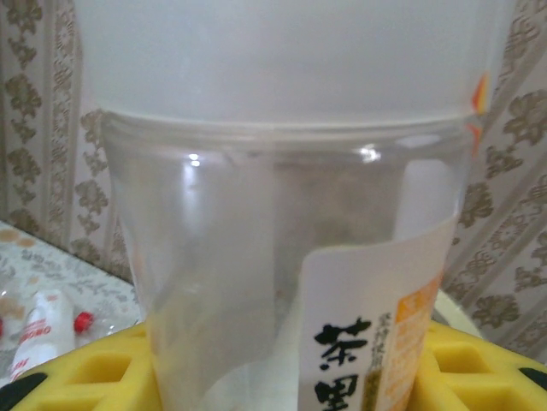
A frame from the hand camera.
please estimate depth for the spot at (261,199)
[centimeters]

The depth is 4.5cm.

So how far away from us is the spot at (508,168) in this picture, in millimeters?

Its depth is about 433mm.

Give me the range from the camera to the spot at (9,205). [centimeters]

It's 66.8cm away.

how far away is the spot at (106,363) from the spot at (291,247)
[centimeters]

About 5.1cm, straight-line.

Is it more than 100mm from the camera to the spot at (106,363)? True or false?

False

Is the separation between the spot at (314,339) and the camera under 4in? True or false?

True

